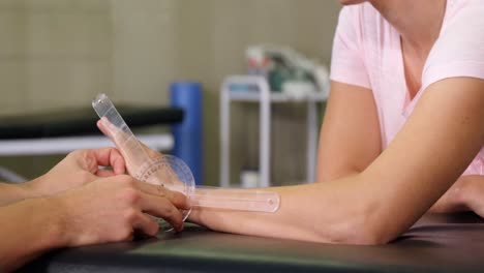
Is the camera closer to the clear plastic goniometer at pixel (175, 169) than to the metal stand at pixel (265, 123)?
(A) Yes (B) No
(A)
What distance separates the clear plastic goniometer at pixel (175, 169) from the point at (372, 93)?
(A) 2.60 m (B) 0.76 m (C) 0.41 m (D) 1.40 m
(C)
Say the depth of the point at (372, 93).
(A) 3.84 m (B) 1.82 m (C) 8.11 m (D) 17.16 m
(B)
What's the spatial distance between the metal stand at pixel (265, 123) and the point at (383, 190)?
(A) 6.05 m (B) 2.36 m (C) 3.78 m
(B)
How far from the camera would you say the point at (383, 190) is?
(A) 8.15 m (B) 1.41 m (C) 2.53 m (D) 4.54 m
(B)
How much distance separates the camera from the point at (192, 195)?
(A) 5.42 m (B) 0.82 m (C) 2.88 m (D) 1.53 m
(D)
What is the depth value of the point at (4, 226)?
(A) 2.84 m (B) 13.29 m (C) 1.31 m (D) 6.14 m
(C)
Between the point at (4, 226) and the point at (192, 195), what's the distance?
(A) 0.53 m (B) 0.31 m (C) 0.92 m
(B)
